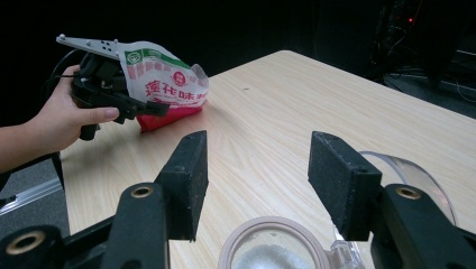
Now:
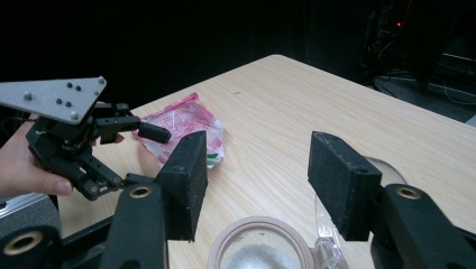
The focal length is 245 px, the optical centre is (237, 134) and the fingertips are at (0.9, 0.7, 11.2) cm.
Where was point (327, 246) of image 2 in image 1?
[344, 249]
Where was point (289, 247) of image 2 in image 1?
[301, 248]
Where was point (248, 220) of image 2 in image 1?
[260, 220]
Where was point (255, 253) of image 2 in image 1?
[266, 254]
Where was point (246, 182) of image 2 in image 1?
[255, 180]
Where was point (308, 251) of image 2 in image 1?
[323, 254]
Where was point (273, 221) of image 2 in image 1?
[285, 221]
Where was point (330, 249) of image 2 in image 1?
[348, 253]
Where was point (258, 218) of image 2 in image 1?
[270, 218]
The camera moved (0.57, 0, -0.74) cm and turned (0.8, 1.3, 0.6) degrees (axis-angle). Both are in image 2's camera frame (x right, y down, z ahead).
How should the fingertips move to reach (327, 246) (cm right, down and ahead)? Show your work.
In image 1: (344, 249)
Lens distortion: small
With the camera's turn undone = (344, 249) rotated by (-0.8, -1.3, -0.6) degrees = (339, 251)
Parallax in x = 339 - 327 = 12 px
Pixels from centre = 339 - 237 = 102 px
Depth = (focal length · move right - pixels from centre · move ahead) / parallax = (245 · 0.57 - 102 · (-0.74)) / 12 = (139.65 - (-75.48)) / 12 = 215.13 / 12 = 17.9 cm
Right of the camera = (x - centre x) · depth / focal length = (327 - 237) · 17.9 / 245 = 6.6 cm
Down from the camera = (y - centre y) · depth / focal length = (246 - 134) · 17.9 / 245 = 8.2 cm
Offset = (right, down, depth) - fingertips = (6.6, 8.2, 17.9) - (0.9, 0.7, 11.2) = (5.7, 7.5, 6.7) cm
Is that point where the fingertips would close? no
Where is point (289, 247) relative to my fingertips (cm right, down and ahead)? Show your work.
In image 1: (301, 248)
Lens distortion: small
With the camera's turn undone = (301, 248) rotated by (-0.8, -1.3, -0.6) degrees = (297, 251)
Parallax in x = 297 - 289 = 8 px, too small to triangulate
Depth by eye ≈ 19.3 cm
Right of the camera = (x - centre x) · depth / focal length = (289 - 237) · 19.3 / 245 = 4.1 cm
Down from the camera = (y - centre y) · depth / focal length = (247 - 134) · 19.3 / 245 = 8.9 cm
Offset = (right, down, depth) - fingertips = (4.1, 8.9, 19.3) - (0.9, 0.7, 11.2) = (3.2, 8.2, 8.1) cm
Is that point where the fingertips would close? no
